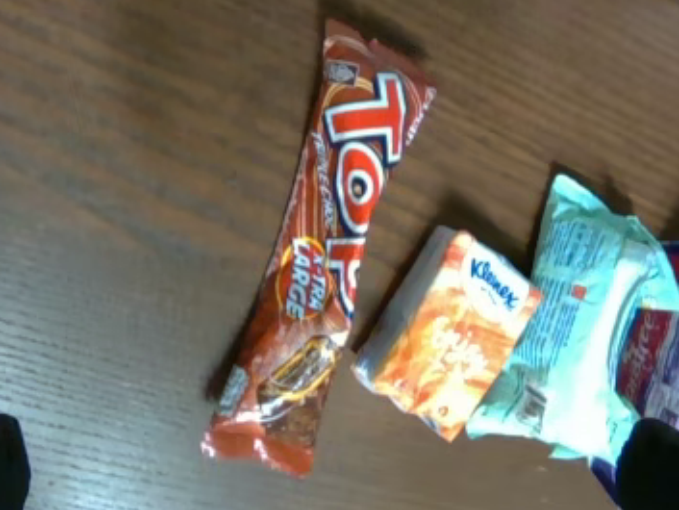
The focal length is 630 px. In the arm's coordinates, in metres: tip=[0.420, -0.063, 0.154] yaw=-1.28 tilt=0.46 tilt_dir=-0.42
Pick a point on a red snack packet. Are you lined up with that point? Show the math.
Red snack packet: at (376, 97)
Where the gripper would land: (189, 275)
Error right in the picture ≈ 0.064 m
Error up in the picture ≈ 0.068 m
Picture right, in the arm's axes = (cos(yaw), sin(yaw)) = (cos(-1.28), sin(-1.28)) = (0.287, -0.958)
Picture up, in the arm's axes = (-sin(yaw), cos(yaw)) = (0.958, 0.287)
Move = error right × picture right + error up × picture up = 0.064 × (0.287, -0.958) + 0.068 × (0.958, 0.287) = (0.084, -0.042) m
Goal = tip + move = (0.420, -0.063) + (0.084, -0.042) = (0.504, -0.105) m
Length of the move = √(0.084² + (-0.042)²) = 0.094 m
Lined up (within 0.02 m)? 0.094 ≥ 0.02, so no
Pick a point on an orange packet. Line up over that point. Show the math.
Orange packet: at (452, 322)
Where the gripper would land: (189, 275)
Error right in the picture ≈ 0.097 m
Error up in the picture ≈ -0.017 m
Picture right, in the arm's axes = (cos(yaw), sin(yaw)) = (cos(-1.28), sin(-1.28)) = (0.287, -0.958)
Picture up, in the arm's axes = (-sin(yaw), cos(yaw)) = (0.958, 0.287)
Move = error right × picture right + error up × picture up = 0.097 × (0.287, -0.958) + (-0.017) × (0.958, 0.287) = (0.012, -0.098) m
Goal = tip + move = (0.420, -0.063) + (0.012, -0.098) = (0.432, -0.161) m
Length of the move = √(0.012² + (-0.098)²) = 0.099 m
Already lined up (within 0.02 m)? 0.099 ≥ 0.02, so no
